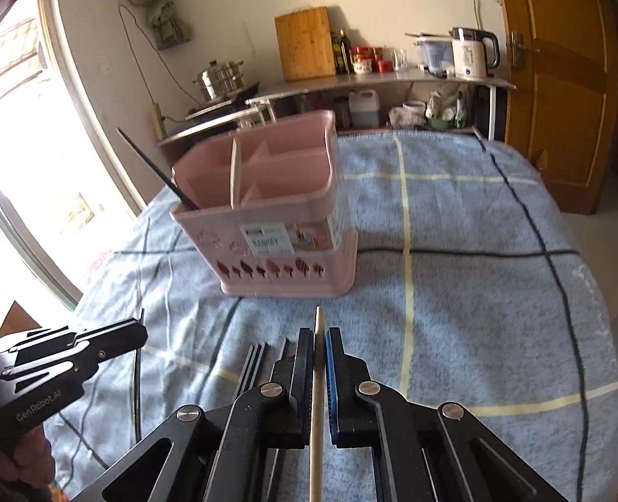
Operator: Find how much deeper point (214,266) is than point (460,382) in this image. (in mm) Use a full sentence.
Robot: The offset in depth of point (214,266) relative to point (460,382) is 107mm.
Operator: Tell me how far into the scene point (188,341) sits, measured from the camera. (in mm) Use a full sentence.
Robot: Along the camera's viewing axis, point (188,341) is 248mm out.
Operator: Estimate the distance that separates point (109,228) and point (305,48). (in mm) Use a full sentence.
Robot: The Euclidean distance from point (109,228) to point (305,48) measures 2706mm.
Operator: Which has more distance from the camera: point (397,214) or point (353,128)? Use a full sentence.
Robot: When point (353,128) and point (397,214) are compared by camera distance, the farther is point (353,128).
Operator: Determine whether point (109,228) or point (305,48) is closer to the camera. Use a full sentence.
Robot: In the depth comparison of point (109,228) and point (305,48), the closer one is point (305,48).
